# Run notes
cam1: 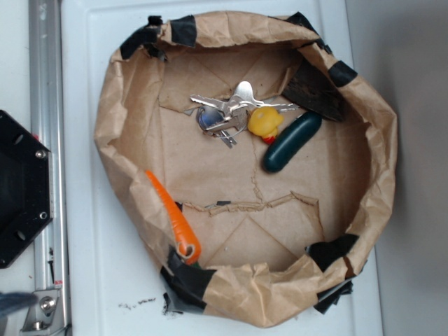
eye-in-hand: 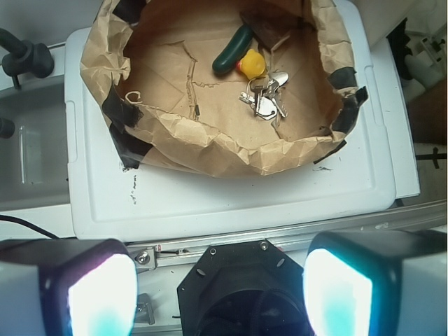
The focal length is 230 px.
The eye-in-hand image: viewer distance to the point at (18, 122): 309mm
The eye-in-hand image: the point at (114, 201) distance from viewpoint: 278mm
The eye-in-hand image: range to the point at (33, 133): 306mm
